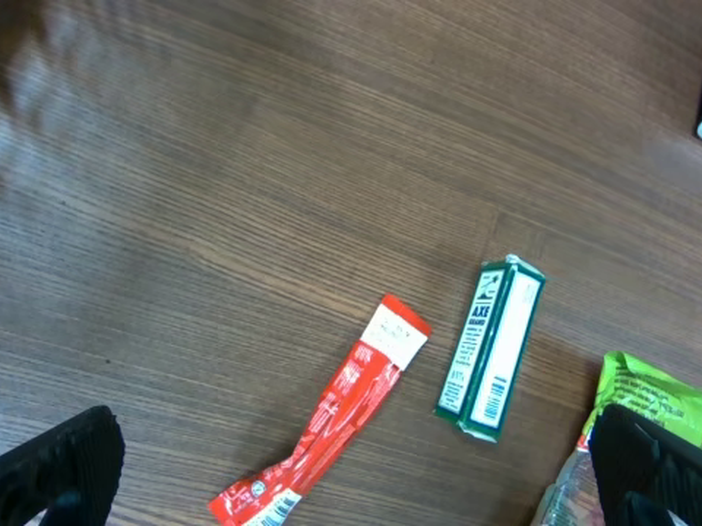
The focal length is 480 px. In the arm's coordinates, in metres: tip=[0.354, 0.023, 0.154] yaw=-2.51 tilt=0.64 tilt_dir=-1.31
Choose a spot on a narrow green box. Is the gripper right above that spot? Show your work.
Narrow green box: at (473, 401)
Going straight down, the gripper lands at: (276, 367)
Error right in the image ≈ 0.101 m
Error up in the image ≈ -0.017 m
Image right, in the arm's axes = (cos(yaw), sin(yaw)) = (cos(-2.51), sin(-2.51)) = (-0.807, -0.590)
Image up, in the arm's axes = (-sin(yaw), cos(yaw)) = (0.590, -0.807)
Move = error right × image right + error up × image up = 0.101 × (-0.807, -0.590) + (-0.017) × (0.590, -0.807) = (-0.092, -0.046) m
Target = tip + move = (0.354, 0.023) + (-0.092, -0.046) = (0.262, -0.023) m
Distance to move = √((-0.092)² + (-0.046)²) = 0.103 m
Lined up (within 0.02 m)? 0.103 ≥ 0.02, so no
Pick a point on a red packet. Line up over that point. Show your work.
Red packet: at (259, 498)
Going straight down, the gripper lands at: (276, 367)
Error right in the image ≈ -0.006 m
Error up in the image ≈ -0.065 m
Image right, in the arm's axes = (cos(yaw), sin(yaw)) = (cos(-2.51), sin(-2.51)) = (-0.807, -0.590)
Image up, in the arm's axes = (-sin(yaw), cos(yaw)) = (0.590, -0.807)
Move = error right × image right + error up × image up = -0.006 × (-0.807, -0.590) + (-0.065) × (0.590, -0.807) = (-0.034, 0.056) m
Target = tip + move = (0.354, 0.023) + (-0.034, 0.056) = (0.320, 0.079) m
Distance to move = √((-0.034)² + 0.056²) = 0.066 m
Lined up before moving (within 0.02 m)? 0.066 ≥ 0.02, so no
